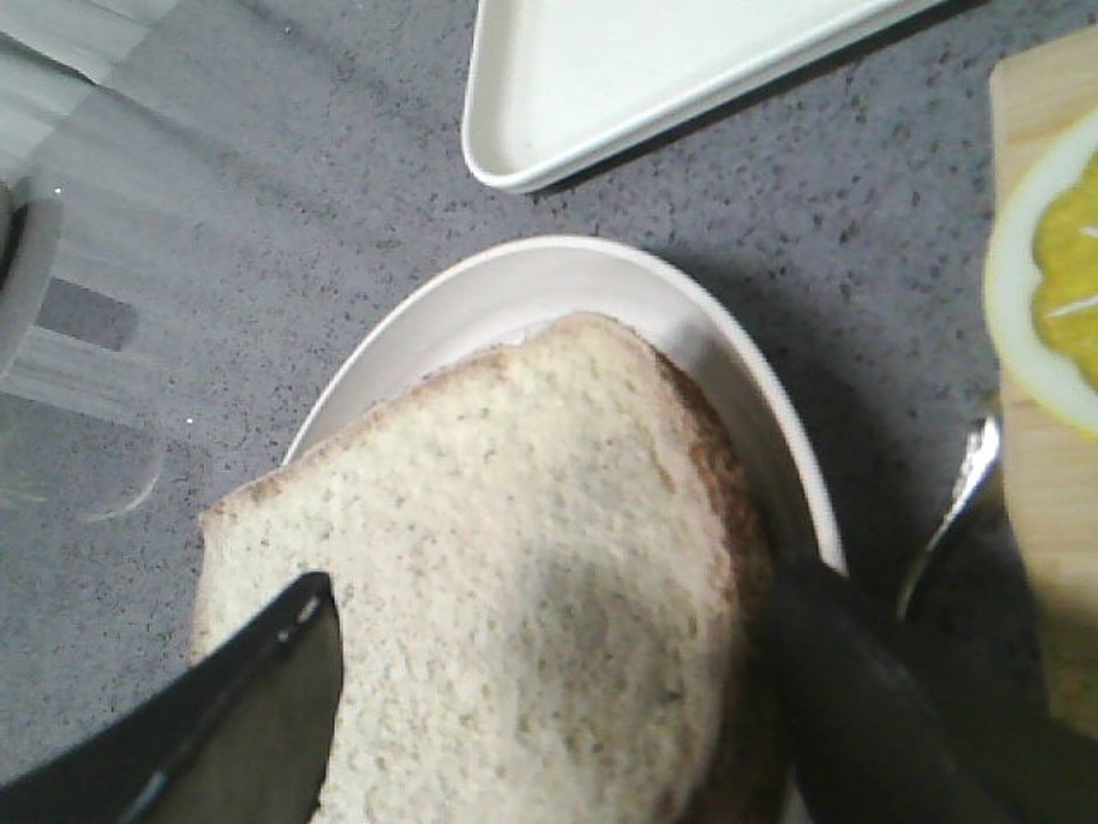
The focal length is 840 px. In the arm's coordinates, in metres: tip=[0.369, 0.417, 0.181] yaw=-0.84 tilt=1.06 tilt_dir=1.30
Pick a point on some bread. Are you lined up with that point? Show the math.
Bread: at (532, 527)
Spot straight below the gripper: (633, 637)
Error right in the image ~ -0.017 m
Error up in the image ~ 0.020 m
Image right, in the arm's axes = (cos(yaw), sin(yaw)) = (cos(-0.84), sin(-0.84)) = (0.667, -0.745)
Image up, in the arm's axes = (-sin(yaw), cos(yaw)) = (0.745, 0.667)
Move = error right * image right + error up * image up = -0.017 * (0.667, -0.745) + 0.020 * (0.745, 0.667) = (0.004, 0.026) m
Goal = tip + move = (0.369, 0.417) + (0.004, 0.026) = (0.373, 0.443) m
Length of the move = sqrt(0.004**2 + 0.026**2) = 0.026 m
Lined up (within 0.02 m)? 0.026 >= 0.02, so no
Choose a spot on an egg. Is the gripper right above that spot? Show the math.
Egg: at (1042, 249)
Spot straight below the gripper: (633, 637)
Error right in the image ~ 0.061 m
Error up in the image ~ 0.050 m
Image right, in the arm's axes = (cos(yaw), sin(yaw)) = (cos(-0.84), sin(-0.84)) = (0.667, -0.745)
Image up, in the arm's axes = (-sin(yaw), cos(yaw)) = (0.745, 0.667)
Move = error right * image right + error up * image up = 0.061 * (0.667, -0.745) + 0.050 * (0.745, 0.667) = (0.078, -0.012) m
Goal = tip + move = (0.369, 0.417) + (0.078, -0.012) = (0.447, 0.405) m
Length of the move = sqrt(0.078**2 + (-0.012)**2) = 0.079 m
Lined up (within 0.02 m)? 0.079 >= 0.02, so no
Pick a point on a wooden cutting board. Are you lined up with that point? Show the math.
Wooden cutting board: at (1042, 86)
Spot straight below the gripper: (633, 637)
Error right in the image ~ 0.068 m
Error up in the image ~ 0.080 m
Image right, in the arm's axes = (cos(yaw), sin(yaw)) = (cos(-0.84), sin(-0.84)) = (0.667, -0.745)
Image up, in the arm's axes = (-sin(yaw), cos(yaw)) = (0.745, 0.667)
Move = error right * image right + error up * image up = 0.068 * (0.667, -0.745) + 0.080 * (0.745, 0.667) = (0.105, 0.003) m
Goal = tip + move = (0.369, 0.417) + (0.105, 0.003) = (0.474, 0.420) m
Length of the move = sqrt(0.105**2 + 0.003**2) = 0.105 m
Lined up (within 0.02 m)? 0.105 >= 0.02, so no
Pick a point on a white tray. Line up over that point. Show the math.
White tray: at (573, 78)
Spot straight below the gripper: (633, 637)
Error right in the image ~ -0.039 m
Error up in the image ~ 0.172 m
Image right, in the arm's axes = (cos(yaw), sin(yaw)) = (cos(-0.84), sin(-0.84)) = (0.667, -0.745)
Image up, in the arm's axes = (-sin(yaw), cos(yaw)) = (0.745, 0.667)
Move = error right * image right + error up * image up = -0.039 * (0.667, -0.745) + 0.172 * (0.745, 0.667) = (0.102, 0.144) m
Goal = tip + move = (0.369, 0.417) + (0.102, 0.144) = (0.471, 0.561) m
Length of the move = sqrt(0.102**2 + 0.144**2) = 0.176 m
Lined up before moving (within 0.02 m)? 0.176 >= 0.02, so no
